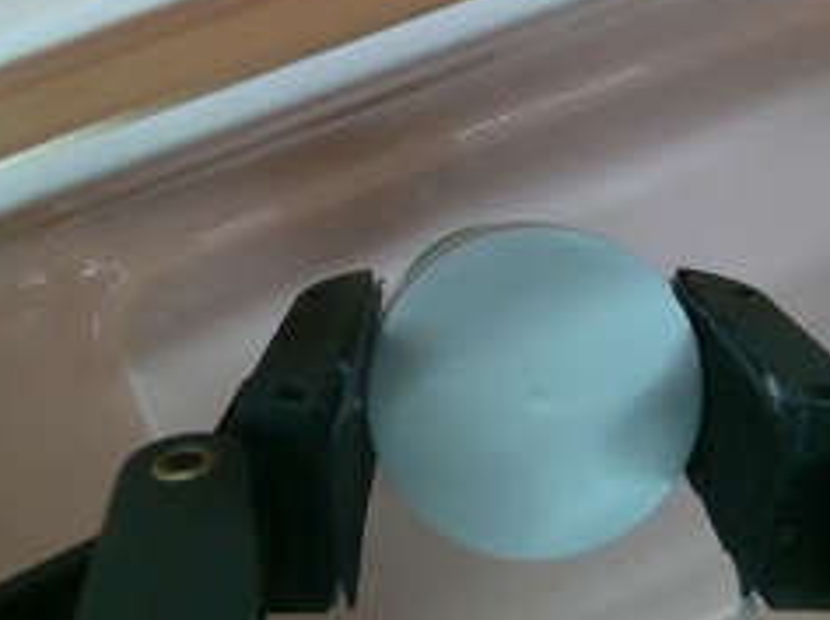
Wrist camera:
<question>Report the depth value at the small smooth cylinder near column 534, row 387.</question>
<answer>8.2 centimeters.</answer>
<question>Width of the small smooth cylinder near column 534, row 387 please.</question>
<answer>3.7 centimeters.</answer>
